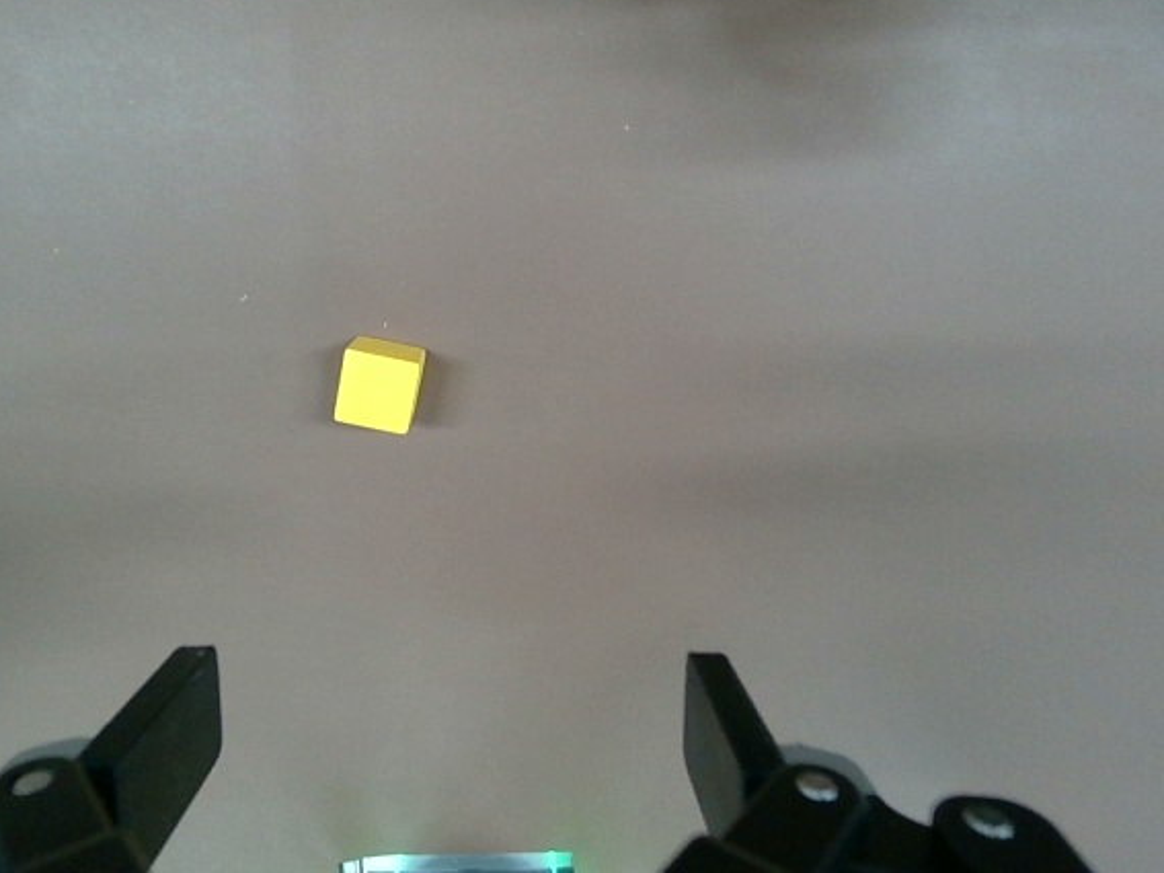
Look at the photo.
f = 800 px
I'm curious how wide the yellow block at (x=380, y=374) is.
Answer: Looks like 50 mm.
